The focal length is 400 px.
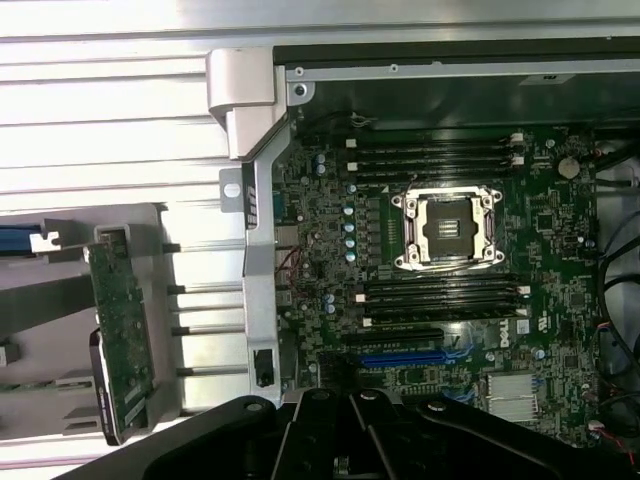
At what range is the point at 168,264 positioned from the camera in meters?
0.37

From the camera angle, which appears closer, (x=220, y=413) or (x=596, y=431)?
(x=220, y=413)

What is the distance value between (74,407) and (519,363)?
0.42 m

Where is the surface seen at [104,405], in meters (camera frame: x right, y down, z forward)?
(-0.162, 0.122, 0.294)

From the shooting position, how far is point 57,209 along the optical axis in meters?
0.37

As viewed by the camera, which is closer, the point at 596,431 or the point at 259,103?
the point at 259,103

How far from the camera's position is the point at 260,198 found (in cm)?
22.0

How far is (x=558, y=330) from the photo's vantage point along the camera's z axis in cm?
36.6

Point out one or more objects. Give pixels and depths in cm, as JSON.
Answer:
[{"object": "motherboard", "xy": [450, 300], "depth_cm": 35.9}, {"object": "gpu", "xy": [120, 330], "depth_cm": 31.1}]

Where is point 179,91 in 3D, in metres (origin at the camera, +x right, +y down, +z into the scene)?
(-0.131, -0.144, 0.367)

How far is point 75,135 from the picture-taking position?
367 millimetres

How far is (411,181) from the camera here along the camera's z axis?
1.167 ft

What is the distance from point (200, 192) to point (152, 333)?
0.14 m

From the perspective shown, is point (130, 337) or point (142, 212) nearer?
point (130, 337)

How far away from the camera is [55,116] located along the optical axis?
0.37 m

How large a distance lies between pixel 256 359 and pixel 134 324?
17.4 centimetres

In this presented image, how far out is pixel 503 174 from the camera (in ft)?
1.17

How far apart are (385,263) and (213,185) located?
0.18 metres
